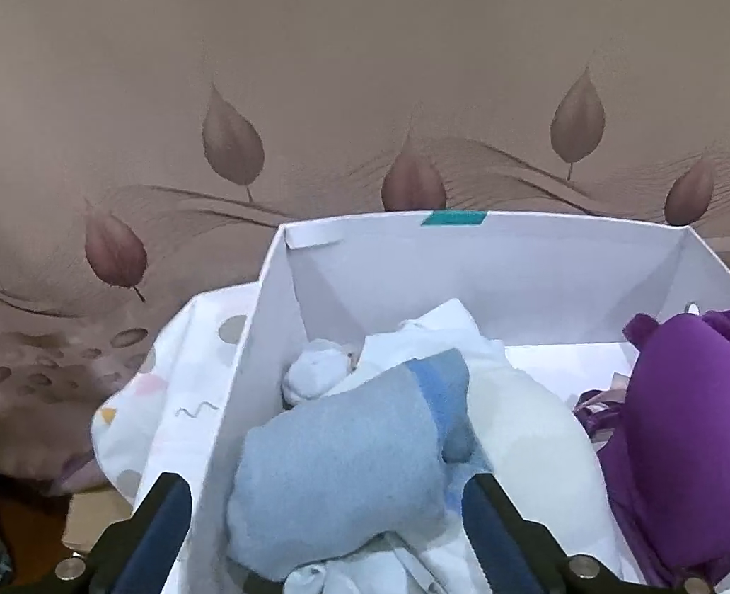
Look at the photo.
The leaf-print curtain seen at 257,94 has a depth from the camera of 310 millimeters.
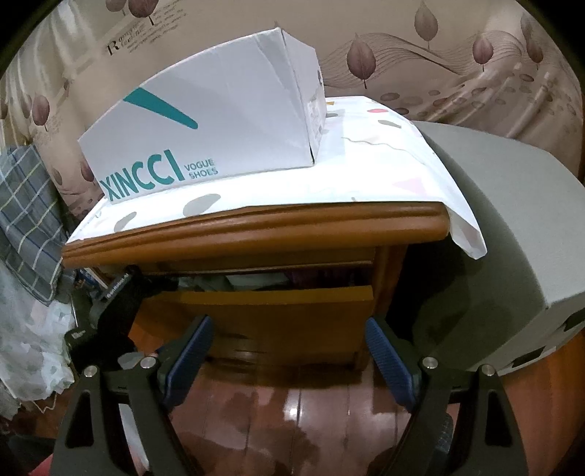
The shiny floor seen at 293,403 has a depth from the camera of 448 millimeters.
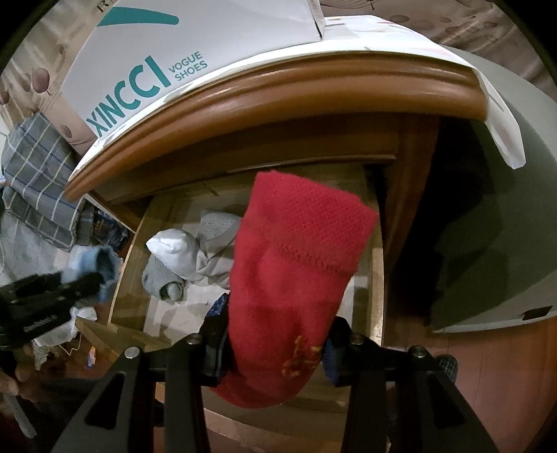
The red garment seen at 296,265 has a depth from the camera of 78 millimeters.
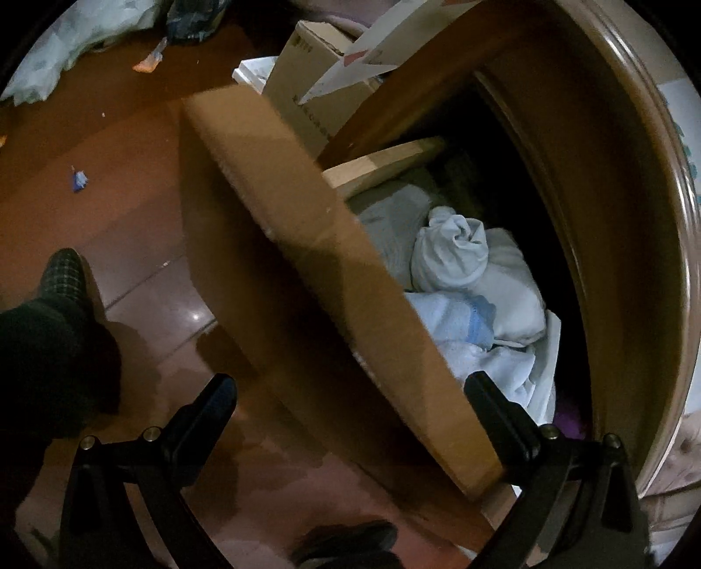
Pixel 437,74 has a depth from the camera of 106 millimeters.
